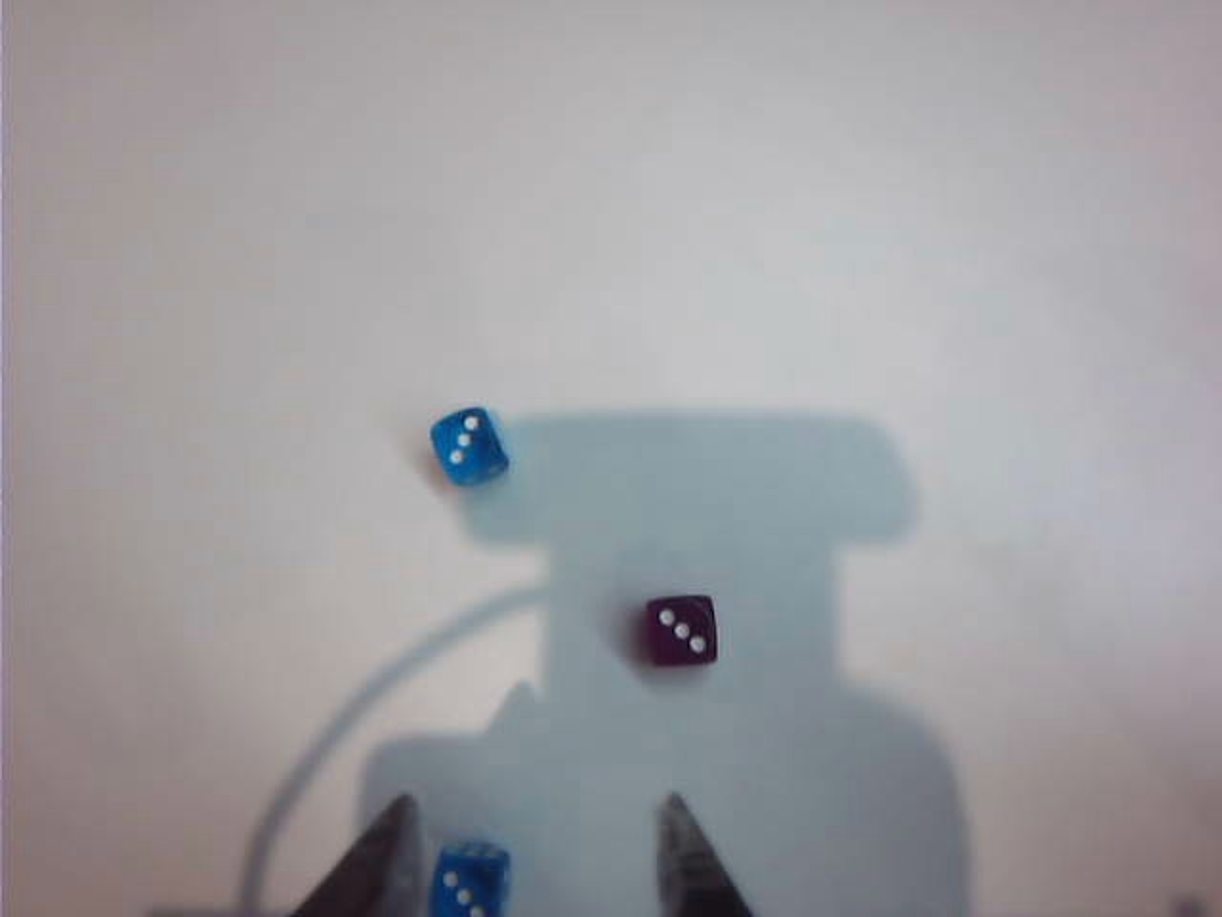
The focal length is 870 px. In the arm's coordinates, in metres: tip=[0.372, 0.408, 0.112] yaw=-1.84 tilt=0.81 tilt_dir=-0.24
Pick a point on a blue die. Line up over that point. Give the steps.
Blue die: at (468, 881)
Going straight down, the gripper lands at: (587, 752)
Offset right in the picture ≈ -0.017 m
Offset up in the picture ≈ -0.019 m
Picture right, in the arm's axes = (cos(yaw), sin(yaw)) = (cos(-1.84), sin(-1.84)) = (-0.266, -0.964)
Picture up, in the arm's axes = (-sin(yaw), cos(yaw)) = (0.964, -0.266)
Move = offset right · picture right + offset up · picture up = -0.017 · (-0.266, -0.964) + (-0.019) · (0.964, -0.266) = (-0.014, 0.021) m
Goal = tip + move = (0.372, 0.408) + (-0.014, 0.021) = (0.358, 0.429) m
Distance to move = √((-0.014)² + 0.021²) = 0.025 m
Lined up to begin with (within 0.02 m)? 0.025 ≥ 0.02, so no
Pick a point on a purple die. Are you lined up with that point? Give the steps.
Purple die: at (682, 633)
Going straight down, the gripper lands at: (587, 752)
Offset right in the picture ≈ 0.018 m
Offset up in the picture ≈ 0.021 m
Picture right, in the arm's axes = (cos(yaw), sin(yaw)) = (cos(-1.84), sin(-1.84)) = (-0.266, -0.964)
Picture up, in the arm's axes = (-sin(yaw), cos(yaw)) = (0.964, -0.266)
Move = offset right · picture right + offset up · picture up = 0.018 · (-0.266, -0.964) + 0.021 · (0.964, -0.266) = (0.015, -0.023) m
Goal = tip + move = (0.372, 0.408) + (0.015, -0.023) = (0.387, 0.385) m
Distance to move = √(0.015² + (-0.023)²) = 0.027 m
Lined up (within 0.02 m)? 0.027 ≥ 0.02, so no
